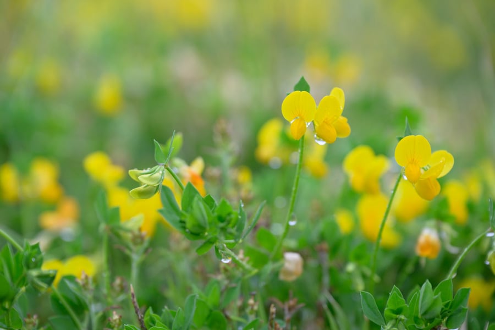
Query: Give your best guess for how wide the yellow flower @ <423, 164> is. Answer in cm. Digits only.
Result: 2.5
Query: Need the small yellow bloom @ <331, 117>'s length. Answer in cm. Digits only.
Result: 2.1
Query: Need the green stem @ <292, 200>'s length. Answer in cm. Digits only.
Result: 4.9
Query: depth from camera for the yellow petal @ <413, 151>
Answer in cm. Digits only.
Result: 27.9
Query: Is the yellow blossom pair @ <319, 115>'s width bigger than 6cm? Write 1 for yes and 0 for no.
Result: 0
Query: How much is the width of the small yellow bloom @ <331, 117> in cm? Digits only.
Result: 1.2
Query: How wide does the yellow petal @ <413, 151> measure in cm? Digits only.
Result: 1.3
